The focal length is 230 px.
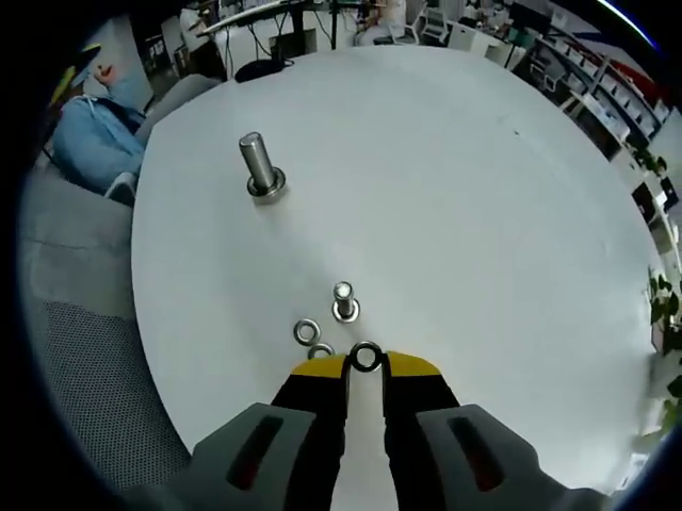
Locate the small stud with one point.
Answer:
(343, 301)

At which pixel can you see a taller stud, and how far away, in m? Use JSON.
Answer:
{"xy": [259, 165], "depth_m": 0.158}

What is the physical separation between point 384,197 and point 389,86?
0.257 metres

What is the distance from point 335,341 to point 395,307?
51 mm

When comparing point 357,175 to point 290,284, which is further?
point 357,175

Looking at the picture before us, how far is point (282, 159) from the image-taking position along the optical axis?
21.9 centimetres

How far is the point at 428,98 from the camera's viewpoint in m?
0.294

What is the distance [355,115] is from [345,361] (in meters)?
0.282

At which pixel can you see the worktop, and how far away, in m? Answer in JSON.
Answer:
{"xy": [448, 192], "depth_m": 0.208}

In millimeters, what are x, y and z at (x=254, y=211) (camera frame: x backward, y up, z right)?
(-191, 40, -96)

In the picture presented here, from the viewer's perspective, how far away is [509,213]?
0.203 m

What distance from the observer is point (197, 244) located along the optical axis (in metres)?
0.175

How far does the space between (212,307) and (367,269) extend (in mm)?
132

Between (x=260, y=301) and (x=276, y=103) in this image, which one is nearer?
(x=260, y=301)

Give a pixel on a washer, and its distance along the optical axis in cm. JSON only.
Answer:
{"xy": [366, 357], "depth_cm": 11.8}

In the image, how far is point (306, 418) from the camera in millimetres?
55

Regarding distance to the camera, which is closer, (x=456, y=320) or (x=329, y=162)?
(x=456, y=320)

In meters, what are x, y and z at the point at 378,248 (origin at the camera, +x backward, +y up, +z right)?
(-0.180, 0.004, 0.017)

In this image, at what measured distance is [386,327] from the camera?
155mm

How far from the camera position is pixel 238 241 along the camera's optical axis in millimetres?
178

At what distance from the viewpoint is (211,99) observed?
0.998ft
